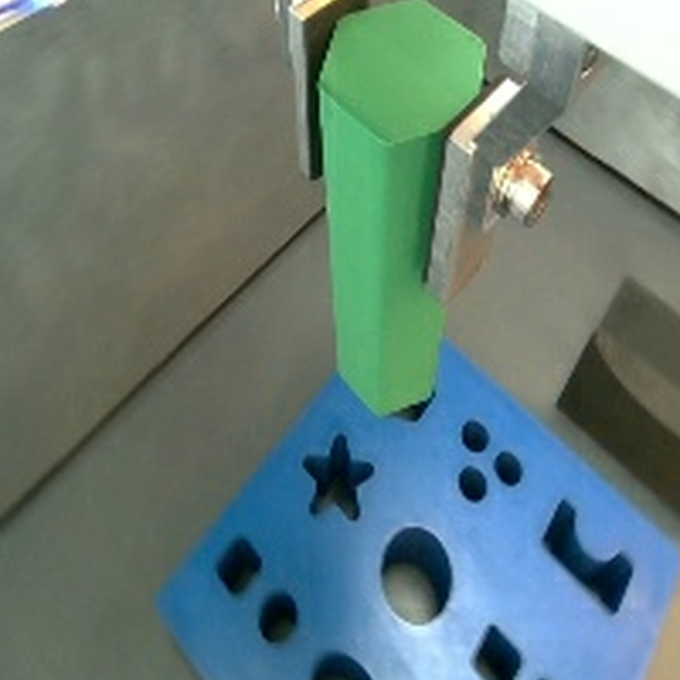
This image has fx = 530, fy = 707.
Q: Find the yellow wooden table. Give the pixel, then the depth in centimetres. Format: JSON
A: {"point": null, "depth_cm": null}
Q: Quick one: depth of the spot at (x=623, y=229)? Measure in centimetres. Format: JSON
A: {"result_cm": 52.1}
